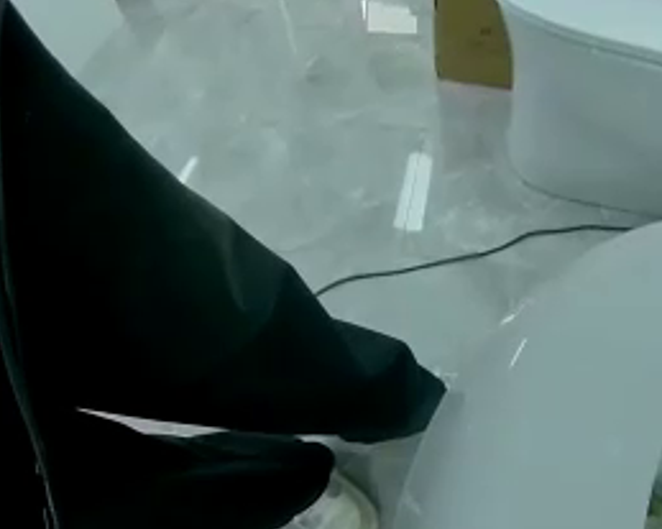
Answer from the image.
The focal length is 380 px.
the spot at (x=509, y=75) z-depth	1.00 meters
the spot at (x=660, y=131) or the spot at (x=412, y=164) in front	the spot at (x=660, y=131)
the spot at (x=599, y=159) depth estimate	0.65 meters
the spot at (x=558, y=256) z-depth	0.72 meters
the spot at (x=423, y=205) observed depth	0.87 meters
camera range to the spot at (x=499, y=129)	0.95 meters
